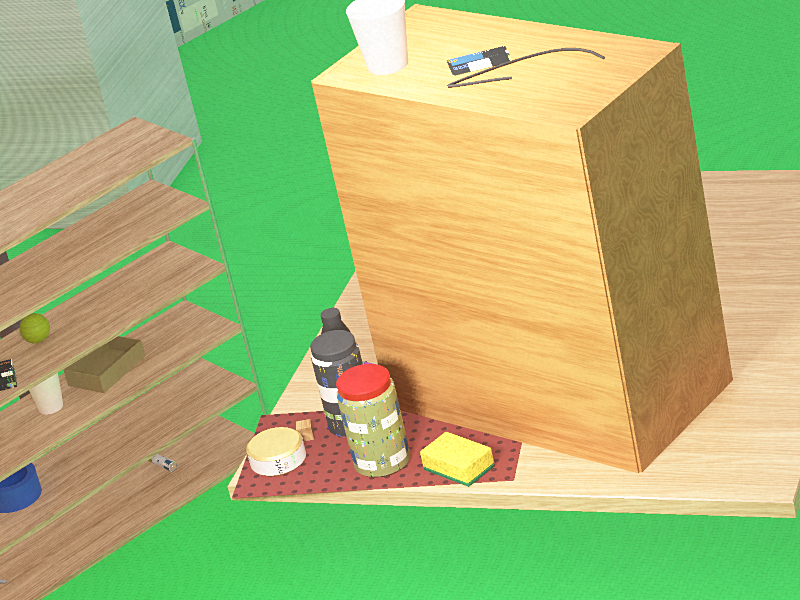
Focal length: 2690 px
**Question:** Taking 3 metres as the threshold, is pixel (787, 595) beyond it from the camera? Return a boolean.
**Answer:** true

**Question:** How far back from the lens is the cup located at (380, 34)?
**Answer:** Estimated at 3.74 metres.

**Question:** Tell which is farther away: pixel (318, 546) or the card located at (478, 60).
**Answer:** Pixel (318, 546) is further.

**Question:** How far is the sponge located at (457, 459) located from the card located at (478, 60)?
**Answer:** I get 0.57 metres.

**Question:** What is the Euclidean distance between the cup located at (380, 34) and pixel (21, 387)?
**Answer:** Somewhere around 1.45 metres.

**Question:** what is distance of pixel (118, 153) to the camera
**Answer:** I'd estimate 5.03 metres.

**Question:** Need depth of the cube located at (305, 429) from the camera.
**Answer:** Maybe 4.04 metres.

